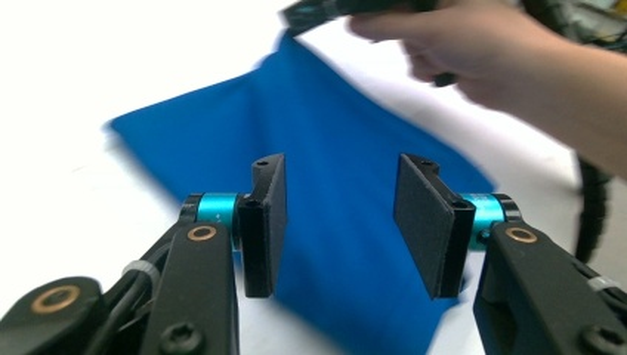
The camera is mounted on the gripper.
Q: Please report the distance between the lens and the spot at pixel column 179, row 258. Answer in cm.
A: 6.5 centimeters
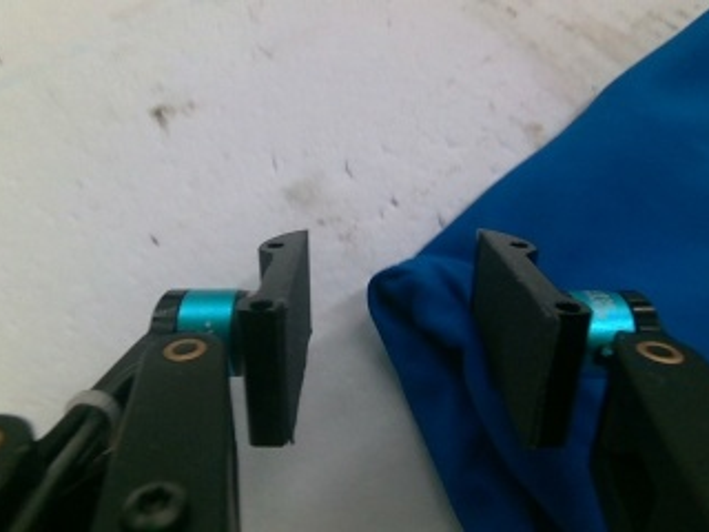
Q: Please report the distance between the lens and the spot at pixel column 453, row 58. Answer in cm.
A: 16.4 centimeters
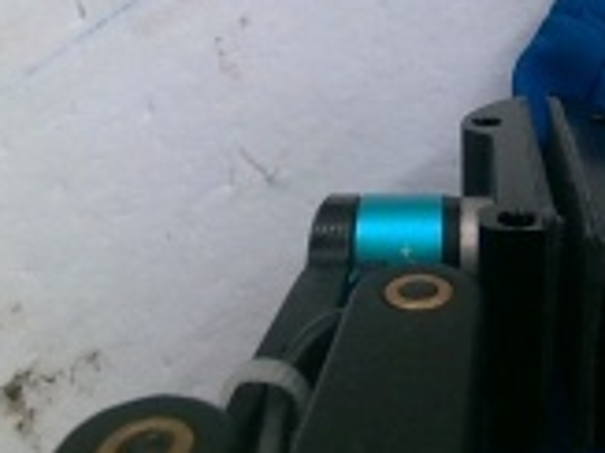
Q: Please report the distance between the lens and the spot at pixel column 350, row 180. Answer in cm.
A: 11.7 centimeters
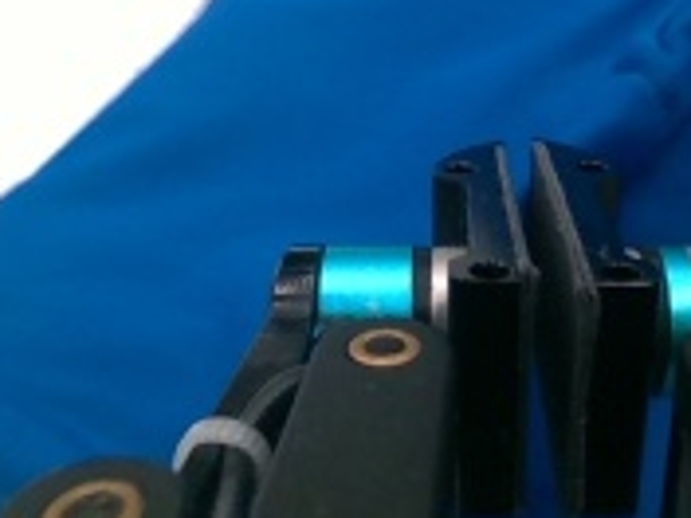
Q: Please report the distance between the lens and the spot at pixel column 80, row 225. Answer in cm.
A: 17.2 centimeters
